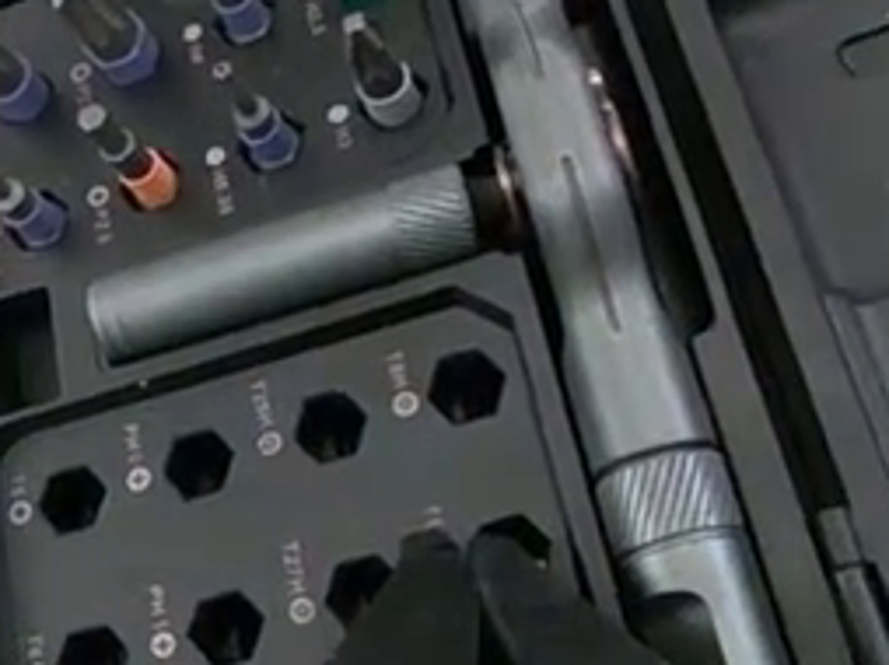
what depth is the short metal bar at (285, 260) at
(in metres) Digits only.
0.116

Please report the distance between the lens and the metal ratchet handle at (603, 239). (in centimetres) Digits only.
11.0

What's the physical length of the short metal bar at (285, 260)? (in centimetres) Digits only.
4.6

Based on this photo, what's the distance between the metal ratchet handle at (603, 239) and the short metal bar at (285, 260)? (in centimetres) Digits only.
3.2

